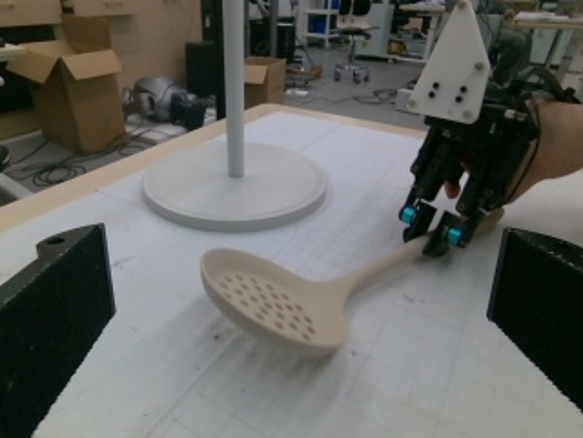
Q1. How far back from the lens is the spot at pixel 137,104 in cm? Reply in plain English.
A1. The camera sees the spot at pixel 137,104 at a depth of 240.2 centimeters.

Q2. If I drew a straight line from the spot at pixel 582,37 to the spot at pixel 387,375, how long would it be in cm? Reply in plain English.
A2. Measured in 3D, the distance from the spot at pixel 582,37 to the spot at pixel 387,375 is 307.0 centimeters.

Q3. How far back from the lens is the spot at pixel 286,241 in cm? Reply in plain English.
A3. Relative to the camera, the spot at pixel 286,241 sits at a depth of 36.2 centimeters.

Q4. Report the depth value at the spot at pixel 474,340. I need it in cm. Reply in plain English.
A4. From the lens, the spot at pixel 474,340 is about 27.5 centimeters away.

